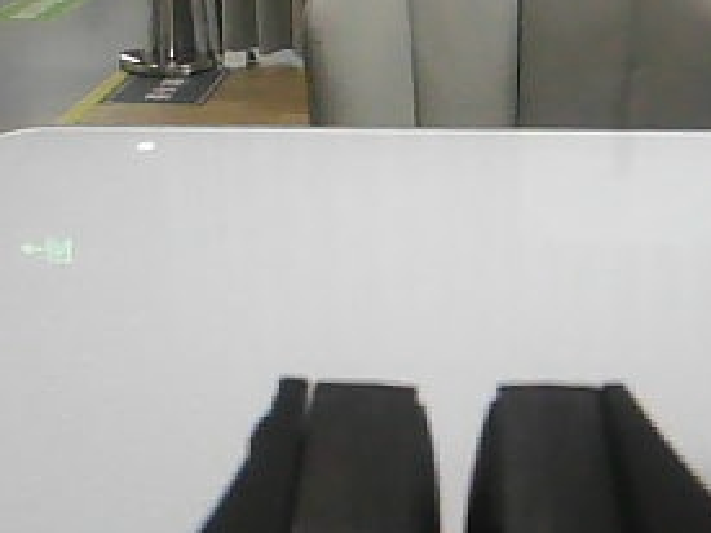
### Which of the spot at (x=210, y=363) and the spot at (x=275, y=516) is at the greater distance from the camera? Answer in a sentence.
In terms of distance to the camera, between the spot at (x=210, y=363) and the spot at (x=275, y=516) the larger belongs to the spot at (x=210, y=363).

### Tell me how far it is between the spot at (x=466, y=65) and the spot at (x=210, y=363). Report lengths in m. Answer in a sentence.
Between the spot at (x=466, y=65) and the spot at (x=210, y=363), the distance is 0.829 m.

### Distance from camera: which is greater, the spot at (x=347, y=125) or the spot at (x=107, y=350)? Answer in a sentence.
Of the two, the spot at (x=347, y=125) and the spot at (x=107, y=350), the farther is the spot at (x=347, y=125).

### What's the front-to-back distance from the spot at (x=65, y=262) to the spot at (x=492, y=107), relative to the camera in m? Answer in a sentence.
Taking the spot at (x=65, y=262) as the reference, the spot at (x=492, y=107) is farther away by 0.673 m.

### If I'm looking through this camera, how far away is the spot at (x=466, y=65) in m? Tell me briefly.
The depth of the spot at (x=466, y=65) is 1.357 m.

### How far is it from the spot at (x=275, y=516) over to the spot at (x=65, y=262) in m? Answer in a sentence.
The straight-line distance between the spot at (x=275, y=516) and the spot at (x=65, y=262) is 0.623 m.

